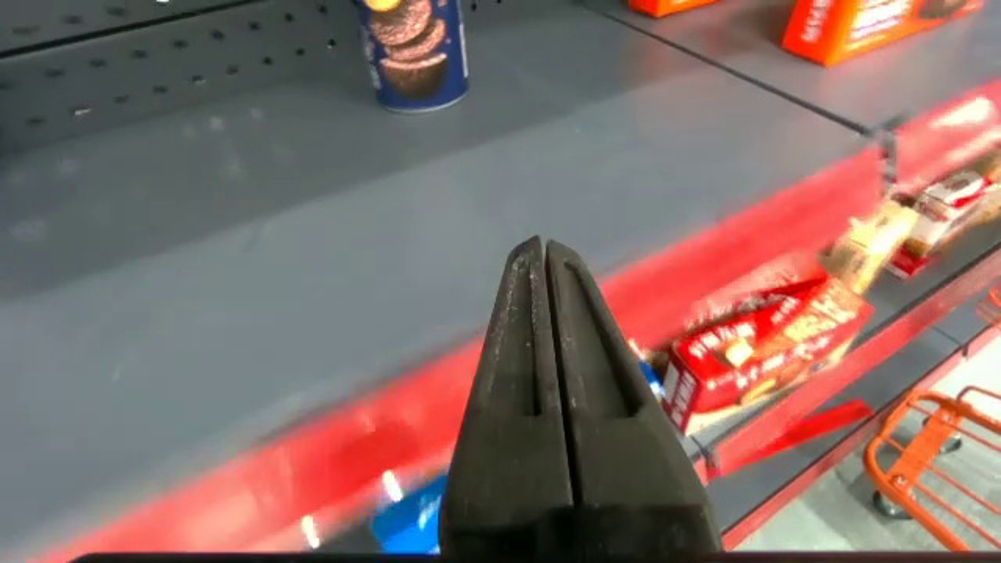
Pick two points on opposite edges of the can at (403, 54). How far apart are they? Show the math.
Actual size ≈ 6.0 cm
Endpoints: (367, 58), (463, 49)
Apparent size = √((463 − 367)² + (58 − 49)²) = 96 px
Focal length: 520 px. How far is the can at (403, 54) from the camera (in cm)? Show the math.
Depth = focal length × actual size ÷ apparent size = 520 × 6.0 ÷ 96 = 32.5 cm
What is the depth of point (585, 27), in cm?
43.5
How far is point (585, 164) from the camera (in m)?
0.293
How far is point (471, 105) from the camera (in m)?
0.348
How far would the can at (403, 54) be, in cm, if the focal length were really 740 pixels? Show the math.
Depth = focal length × actual size ÷ apparent size = 740 × 6.0 ÷ 96 = 46.2 cm
